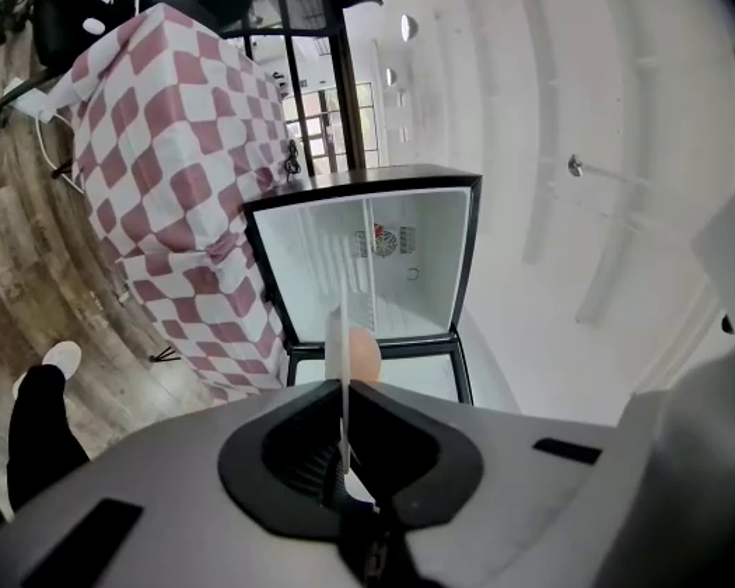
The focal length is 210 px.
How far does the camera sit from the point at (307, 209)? 55.0 centimetres
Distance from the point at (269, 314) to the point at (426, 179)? 45.5 centimetres
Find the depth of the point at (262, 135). 45.3 centimetres
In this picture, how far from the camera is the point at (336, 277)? 69.2 centimetres
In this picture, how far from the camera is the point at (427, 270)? 63.9 centimetres
